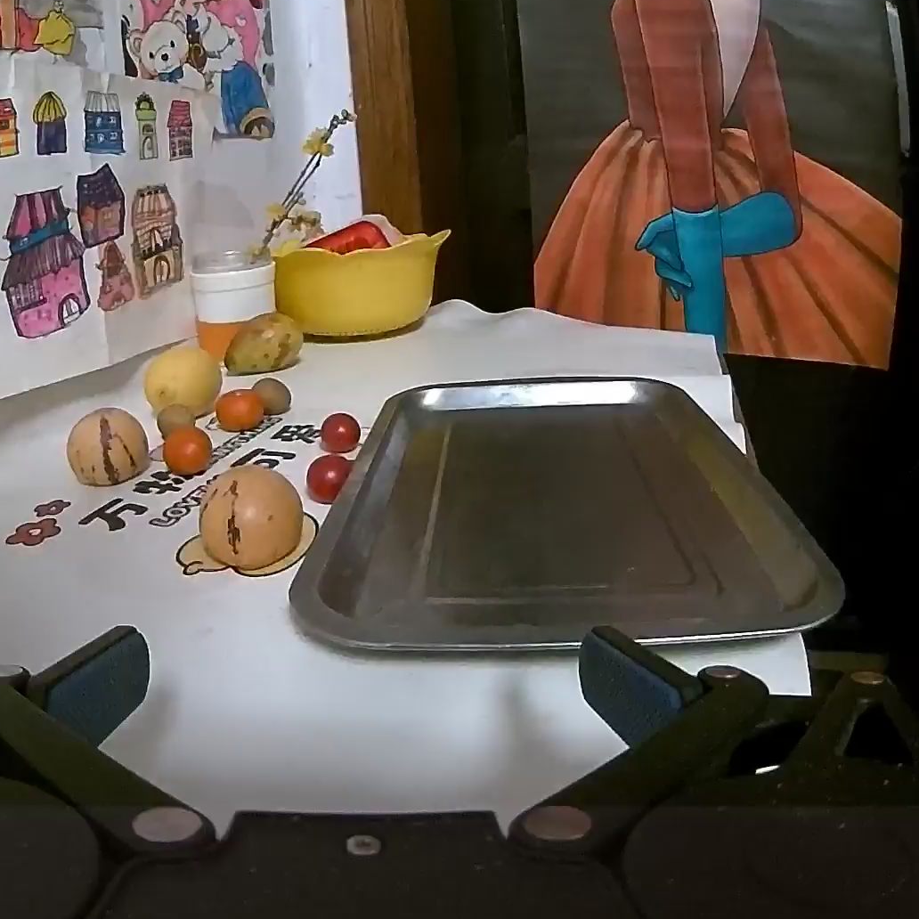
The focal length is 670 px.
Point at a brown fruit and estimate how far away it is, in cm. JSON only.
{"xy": [249, 524], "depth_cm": 27.2}
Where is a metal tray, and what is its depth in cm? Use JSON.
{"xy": [522, 516], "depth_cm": 30.8}
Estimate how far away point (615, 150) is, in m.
0.84
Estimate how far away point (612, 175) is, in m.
0.86
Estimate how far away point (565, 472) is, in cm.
34.9
